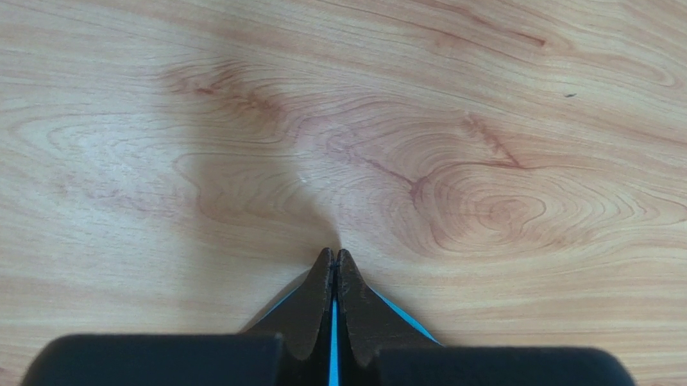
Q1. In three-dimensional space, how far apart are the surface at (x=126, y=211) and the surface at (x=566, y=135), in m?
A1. Best guess: 0.158 meters.

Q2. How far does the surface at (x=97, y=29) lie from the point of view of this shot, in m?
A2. It's 0.105 meters away.

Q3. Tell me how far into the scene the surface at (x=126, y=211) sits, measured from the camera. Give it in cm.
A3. I'd say 12.4 centimeters.

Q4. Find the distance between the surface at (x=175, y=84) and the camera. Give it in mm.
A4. It's 115 millimeters away.

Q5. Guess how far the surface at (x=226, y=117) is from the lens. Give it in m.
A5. The depth is 0.122 meters.

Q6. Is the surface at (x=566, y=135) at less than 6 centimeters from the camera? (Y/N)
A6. N

